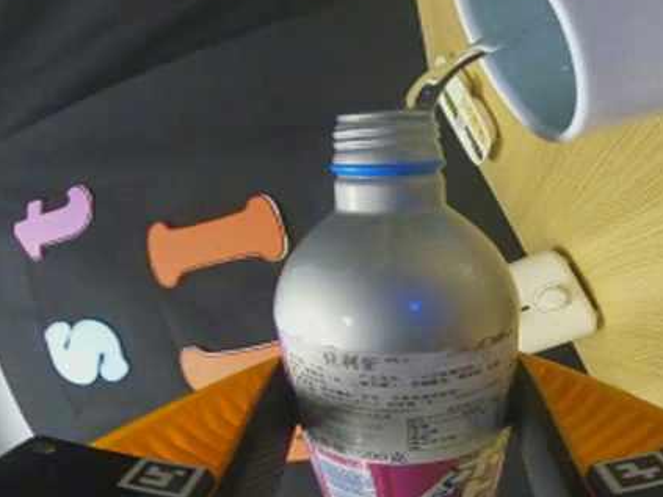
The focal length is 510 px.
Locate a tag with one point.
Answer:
(458,93)

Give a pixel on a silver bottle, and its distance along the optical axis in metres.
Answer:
(395, 320), 0.105 metres

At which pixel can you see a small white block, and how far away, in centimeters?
(552,300), 46.3 centimeters

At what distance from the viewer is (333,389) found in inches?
4.54

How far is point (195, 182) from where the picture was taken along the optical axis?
96.4 cm

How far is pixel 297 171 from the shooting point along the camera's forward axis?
3.006 feet

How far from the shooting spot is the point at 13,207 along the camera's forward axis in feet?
3.541

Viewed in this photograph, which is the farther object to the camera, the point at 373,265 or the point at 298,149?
the point at 298,149

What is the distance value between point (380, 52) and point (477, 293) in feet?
2.877

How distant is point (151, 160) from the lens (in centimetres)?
98.7

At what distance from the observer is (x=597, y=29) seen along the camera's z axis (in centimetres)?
8.1

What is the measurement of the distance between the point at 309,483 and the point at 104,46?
3.264 ft

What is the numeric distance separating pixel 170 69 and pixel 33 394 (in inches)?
35.57

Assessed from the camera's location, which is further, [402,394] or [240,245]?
[240,245]

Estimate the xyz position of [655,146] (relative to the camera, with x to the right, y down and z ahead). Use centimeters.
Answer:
(16.8, -5.6, 22.3)

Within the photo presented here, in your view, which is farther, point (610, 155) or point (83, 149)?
point (83, 149)

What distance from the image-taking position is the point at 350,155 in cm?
11.3

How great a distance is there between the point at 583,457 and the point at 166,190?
0.985m

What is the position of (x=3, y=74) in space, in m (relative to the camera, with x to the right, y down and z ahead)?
(-0.676, -0.368, 0.825)

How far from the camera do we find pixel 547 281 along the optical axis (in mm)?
472
